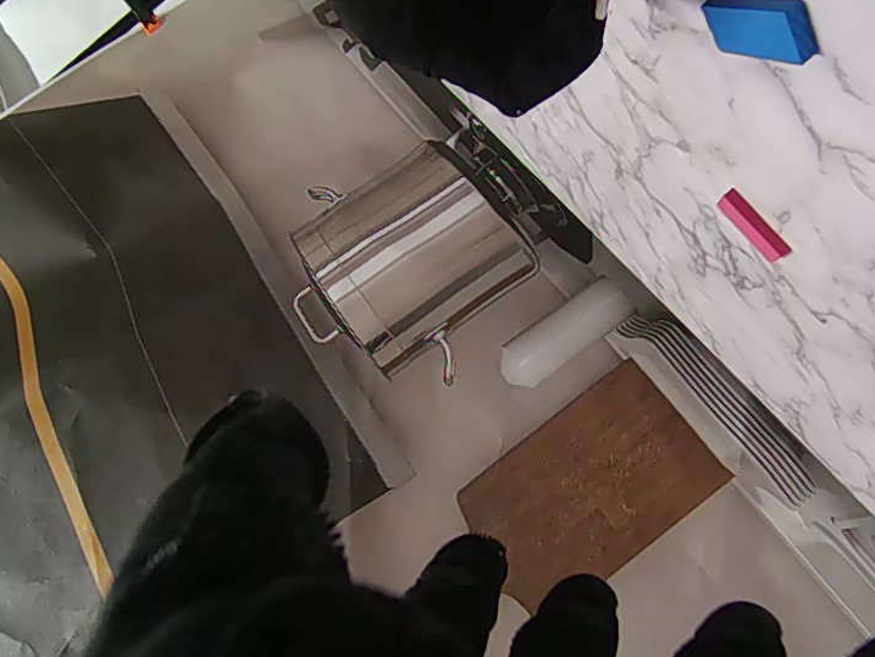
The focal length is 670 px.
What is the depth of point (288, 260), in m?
0.88
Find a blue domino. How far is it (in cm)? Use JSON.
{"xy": [759, 25], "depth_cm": 21.9}
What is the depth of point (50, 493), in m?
0.77
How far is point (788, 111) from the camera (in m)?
0.25
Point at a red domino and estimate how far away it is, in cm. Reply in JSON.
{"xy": [759, 232], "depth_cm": 34.4}
